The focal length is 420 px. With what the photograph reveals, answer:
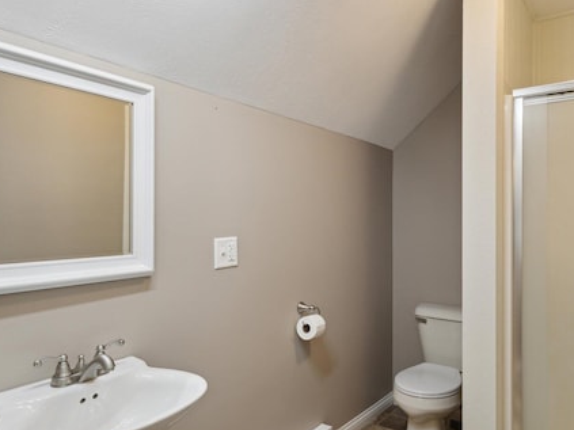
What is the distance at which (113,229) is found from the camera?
56.9 inches

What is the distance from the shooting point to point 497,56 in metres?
1.62

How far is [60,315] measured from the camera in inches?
51.6

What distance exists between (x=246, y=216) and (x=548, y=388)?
146 cm

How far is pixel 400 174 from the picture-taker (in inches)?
116

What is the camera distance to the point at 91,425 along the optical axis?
1.26 m

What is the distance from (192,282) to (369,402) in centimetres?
170

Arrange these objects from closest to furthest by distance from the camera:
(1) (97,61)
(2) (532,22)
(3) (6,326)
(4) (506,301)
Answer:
(3) (6,326) < (1) (97,61) < (4) (506,301) < (2) (532,22)

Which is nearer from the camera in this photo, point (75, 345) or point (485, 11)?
point (75, 345)

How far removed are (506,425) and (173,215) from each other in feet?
5.26

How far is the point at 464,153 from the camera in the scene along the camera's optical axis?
1.68m

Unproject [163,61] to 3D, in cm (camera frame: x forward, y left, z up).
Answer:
(155, 42, 53)

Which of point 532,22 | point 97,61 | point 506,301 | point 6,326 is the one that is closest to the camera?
point 6,326

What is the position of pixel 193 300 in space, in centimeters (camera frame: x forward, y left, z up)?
(168, 36, -34)

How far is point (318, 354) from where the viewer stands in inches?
90.6

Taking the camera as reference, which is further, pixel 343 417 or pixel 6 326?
pixel 343 417

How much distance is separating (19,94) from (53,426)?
0.91 meters

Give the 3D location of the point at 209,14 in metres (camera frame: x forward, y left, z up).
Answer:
(1.53, 0.26, 0.69)

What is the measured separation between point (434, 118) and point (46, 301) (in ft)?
8.01

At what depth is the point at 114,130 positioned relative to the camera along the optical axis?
145 cm

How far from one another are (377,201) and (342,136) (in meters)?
0.57

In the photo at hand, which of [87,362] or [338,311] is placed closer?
[87,362]

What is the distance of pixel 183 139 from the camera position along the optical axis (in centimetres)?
166
